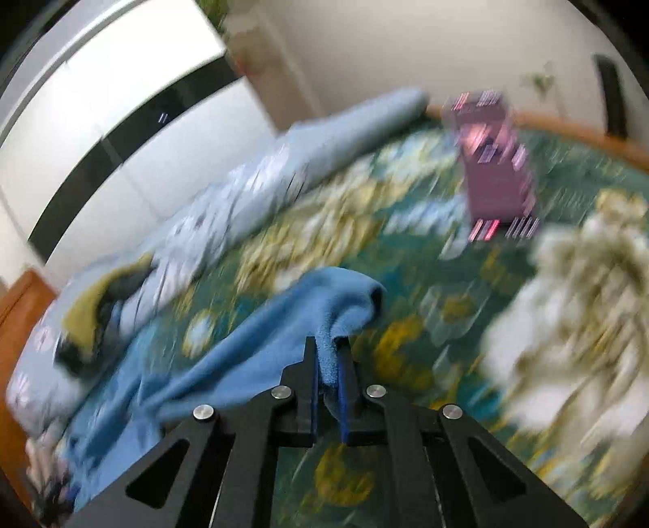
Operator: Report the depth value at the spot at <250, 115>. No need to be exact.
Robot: 1.4 m.
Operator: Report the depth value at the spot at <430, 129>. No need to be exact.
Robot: 0.5 m.
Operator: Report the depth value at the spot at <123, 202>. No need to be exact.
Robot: 1.3 m.
